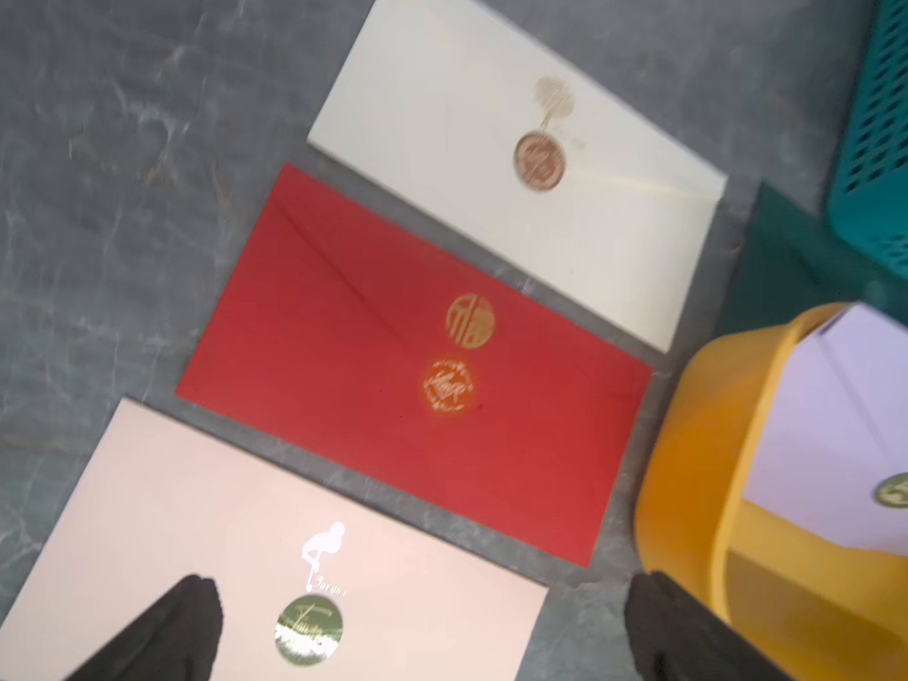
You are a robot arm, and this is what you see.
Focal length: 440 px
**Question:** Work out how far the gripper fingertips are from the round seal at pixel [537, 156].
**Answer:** 21.2 cm

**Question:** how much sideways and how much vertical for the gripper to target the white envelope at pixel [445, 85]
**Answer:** right by 1.3 cm / up by 9.6 cm

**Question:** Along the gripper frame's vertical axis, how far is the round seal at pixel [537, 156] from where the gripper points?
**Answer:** up by 6.4 cm

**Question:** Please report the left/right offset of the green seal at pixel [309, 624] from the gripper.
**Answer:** left by 5.1 cm

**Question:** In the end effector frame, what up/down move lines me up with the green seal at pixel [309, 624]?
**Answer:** down by 11.2 cm

